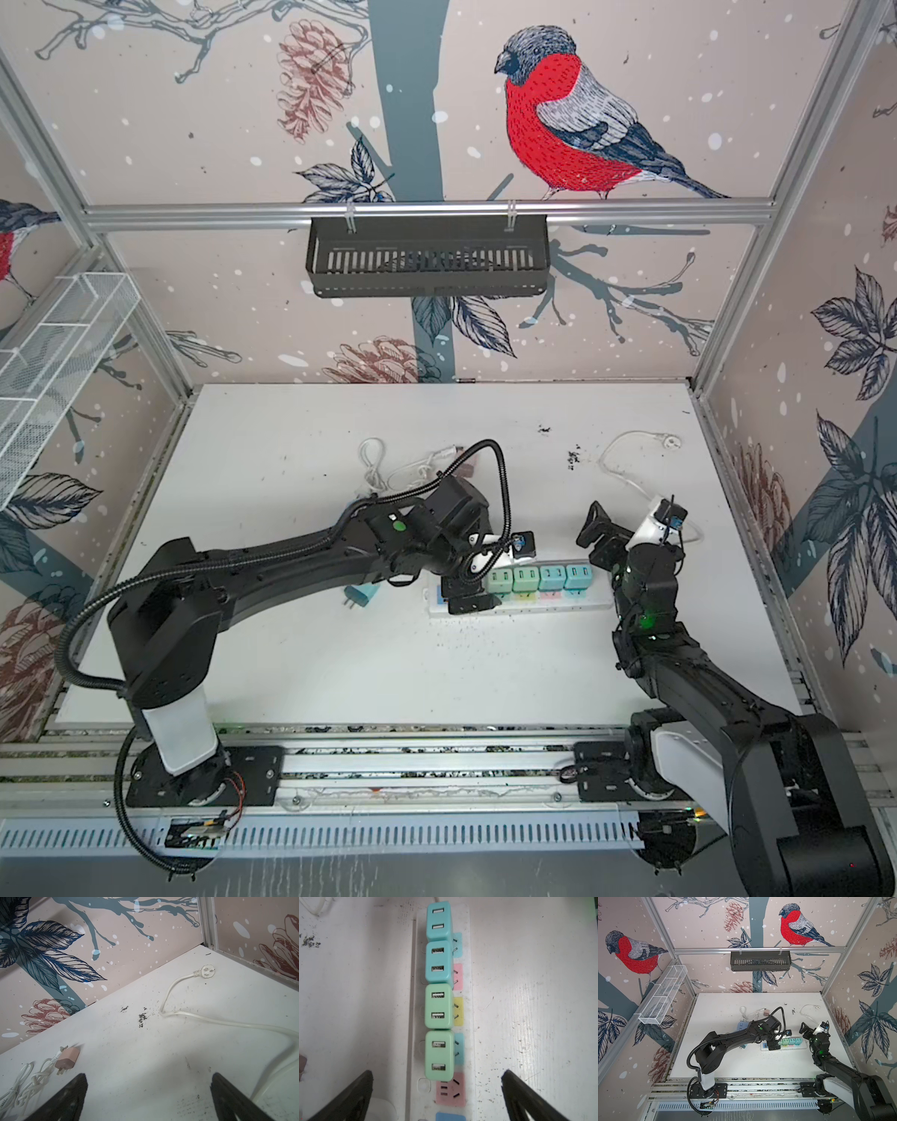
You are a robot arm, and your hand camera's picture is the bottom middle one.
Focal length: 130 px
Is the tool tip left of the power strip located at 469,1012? Yes
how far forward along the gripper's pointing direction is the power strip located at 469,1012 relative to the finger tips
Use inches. 3.1 inches
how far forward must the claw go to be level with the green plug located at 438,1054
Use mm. 26 millimeters
